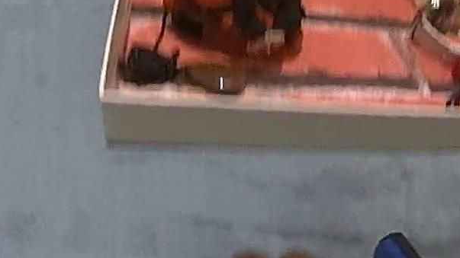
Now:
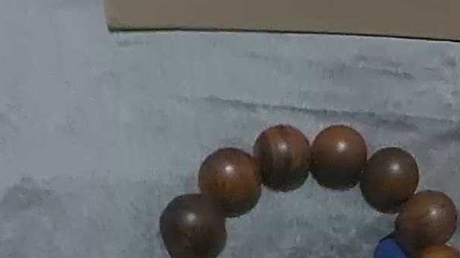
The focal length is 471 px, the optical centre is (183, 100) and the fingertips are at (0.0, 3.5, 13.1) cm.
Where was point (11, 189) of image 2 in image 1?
out of view
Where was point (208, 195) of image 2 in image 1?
out of view
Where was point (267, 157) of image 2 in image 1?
out of view
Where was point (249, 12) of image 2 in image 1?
[230, 137]
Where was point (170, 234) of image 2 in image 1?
out of view
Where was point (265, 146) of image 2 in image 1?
out of view
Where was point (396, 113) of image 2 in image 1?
[351, 230]
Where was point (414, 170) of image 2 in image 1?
out of view
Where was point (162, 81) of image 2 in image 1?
[152, 199]
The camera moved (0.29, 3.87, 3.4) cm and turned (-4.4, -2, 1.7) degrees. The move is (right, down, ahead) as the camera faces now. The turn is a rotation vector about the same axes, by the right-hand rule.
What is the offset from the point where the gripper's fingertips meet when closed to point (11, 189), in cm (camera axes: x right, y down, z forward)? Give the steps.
Same point in image 1: out of view, so can't triangulate
Depth ~ 15.6 cm
Right of the camera ~ -6.1 cm
Down from the camera ~ 3.1 cm
From the fingertips = (right, down, depth) - fingertips = (-6.1, 3.1, 15.6) - (0.0, 3.5, 13.1) = (-6.1, -0.4, 2.5) cm
Would closing now pinch that exact spot? no
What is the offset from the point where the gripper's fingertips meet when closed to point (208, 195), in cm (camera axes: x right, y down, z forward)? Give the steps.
Same point in image 1: out of view, so can't triangulate
Depth ~ 14.4 cm
Right of the camera = (x - centre x) * depth / focal length = (208 - 183) * 14.4 / 471 = 0.8 cm
Down from the camera = (y - centre y) * depth / focal length = (195 - 100) * 14.4 / 471 = 2.9 cm
From the fingertips = (right, down, depth) - fingertips = (0.8, 2.9, 14.4) - (0.0, 3.5, 13.1) = (0.8, -0.6, 1.3) cm
Would closing now pinch that exact spot? maybe
